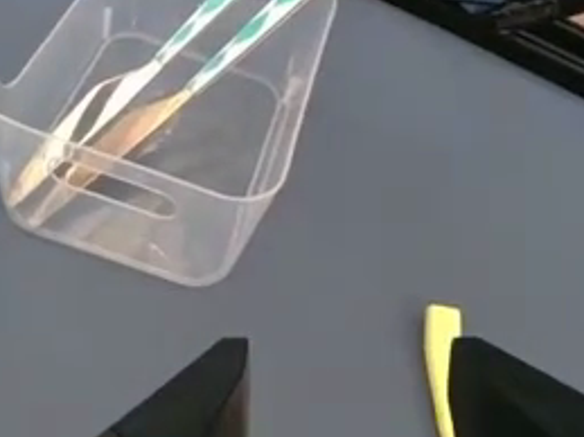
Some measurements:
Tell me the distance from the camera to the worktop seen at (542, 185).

50.3 centimetres.

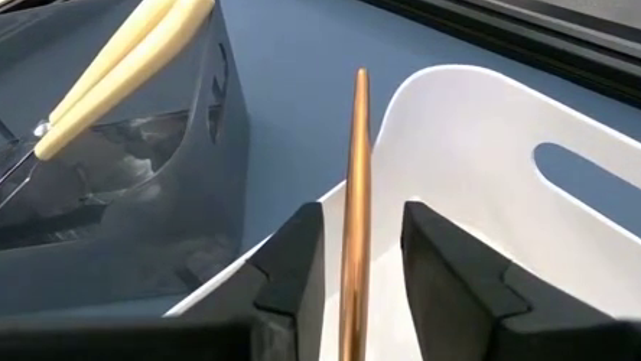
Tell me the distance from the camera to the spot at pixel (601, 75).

23.7 centimetres.

